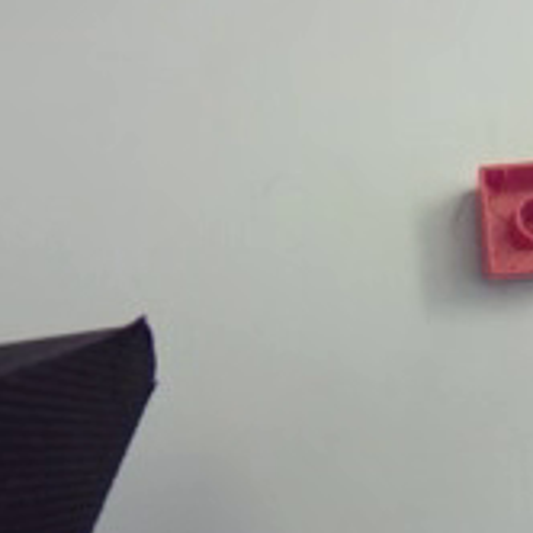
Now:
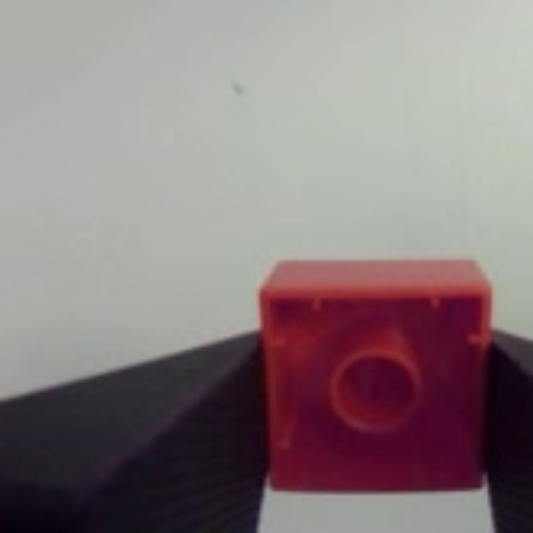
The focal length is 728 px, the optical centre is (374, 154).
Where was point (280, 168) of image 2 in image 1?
[354, 13]
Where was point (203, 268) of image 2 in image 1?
[279, 99]
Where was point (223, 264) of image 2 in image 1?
[298, 96]
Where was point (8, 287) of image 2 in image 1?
[84, 129]
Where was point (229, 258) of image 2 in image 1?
[304, 90]
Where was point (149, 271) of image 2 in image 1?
[226, 105]
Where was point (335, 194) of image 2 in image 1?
[404, 33]
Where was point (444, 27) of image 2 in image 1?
out of view
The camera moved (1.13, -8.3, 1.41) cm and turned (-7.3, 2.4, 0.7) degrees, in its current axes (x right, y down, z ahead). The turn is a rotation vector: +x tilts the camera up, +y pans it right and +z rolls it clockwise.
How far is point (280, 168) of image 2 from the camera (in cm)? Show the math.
In image 1: (354, 13)
Lens distortion: small
With the camera's turn undone = (354, 13) rotated by (7.3, -2.4, -0.7) degrees = (320, -86)
Parallax in y = -86 - 168 = -254 px
Pixels from centre = -86 - 154 = -240 px
Depth = (focal length × move down - pixels from centre × move ahead) / parallax = (728 × (-8.3) - (-240) × 1.41) / (-254) = (-6042.4 - (-338.4)) / (-254) = -5704 / (-254) = 22.5 cm
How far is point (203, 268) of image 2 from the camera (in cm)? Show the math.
In image 1: (279, 99)
Lens distortion: small
With the camera's turn undone = (279, 99) rotated by (7.3, -2.4, -0.7) degrees = (244, 5)
Parallax in y = 5 - 268 = -263 px
Pixels from centre = 5 - 154 = -149 px
Depth = (focal length × move down - pixels from centre × move ahead) / parallax = (728 × (-8.3) - (-149) × 1.41) / (-263) = (-6042.4 - (-210.09)) / (-263) = -5832.31 / (-263) = 22.2 cm
